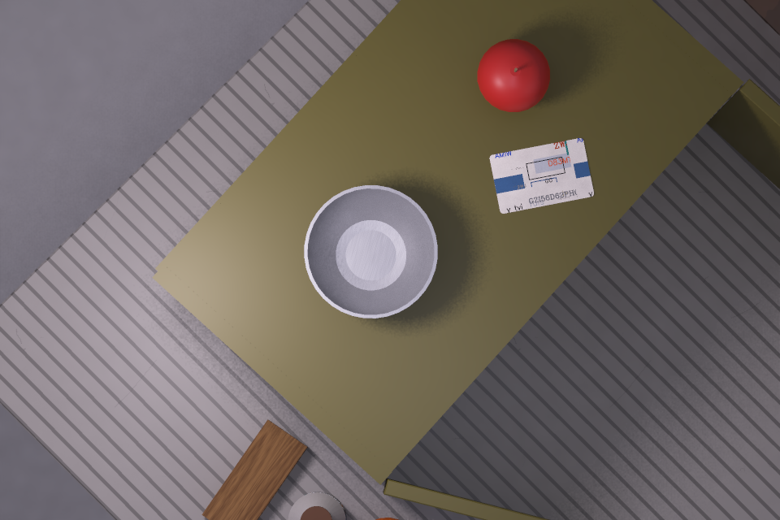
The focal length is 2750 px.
Operator: Tell me the distance from the viewpoint to the block at (257, 475). Use a full sentence.
Robot: The photo places the block at (257, 475) at a depth of 266 centimeters.
Operator: What's the depth to the surface at (205, 509)? Use a full sentence.
Robot: Looking through the camera, the surface at (205, 509) is about 266 centimeters away.
Operator: Along the viewing direction, how far away is the card at (541, 175)? Use a full sentence.
Robot: The distance between the lens and the card at (541, 175) is 247 centimeters.
